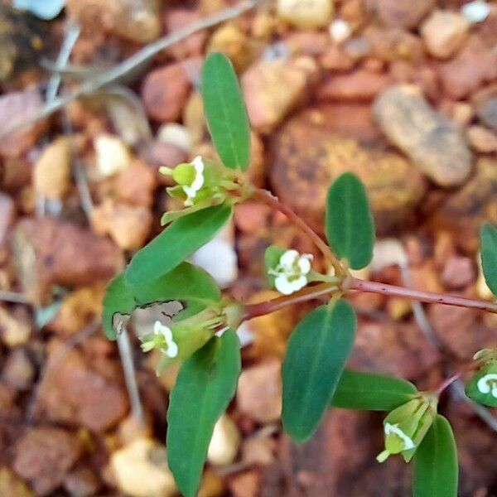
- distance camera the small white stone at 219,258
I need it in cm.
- I'd say 13.8 centimetres.
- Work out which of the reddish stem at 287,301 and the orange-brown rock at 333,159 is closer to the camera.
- Closer: the reddish stem
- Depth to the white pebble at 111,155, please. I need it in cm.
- Estimated at 14.5 centimetres.
